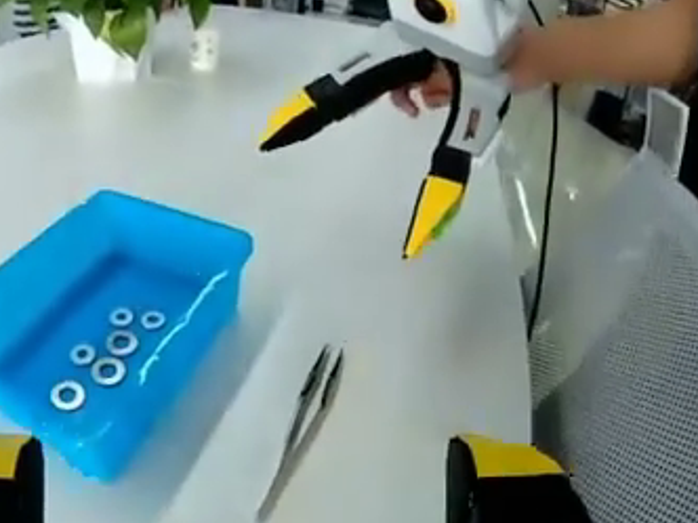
How far is the point at 91,486 from where the picture was taken?
~16.8 cm
i need the depth for the point at 186,398
~22.5 cm
Can you tell me whether the point at 72,101 or the point at 24,259 is closer to the camera?
the point at 24,259
What distance is the point at 499,57 from the camera at?
~24.4 cm
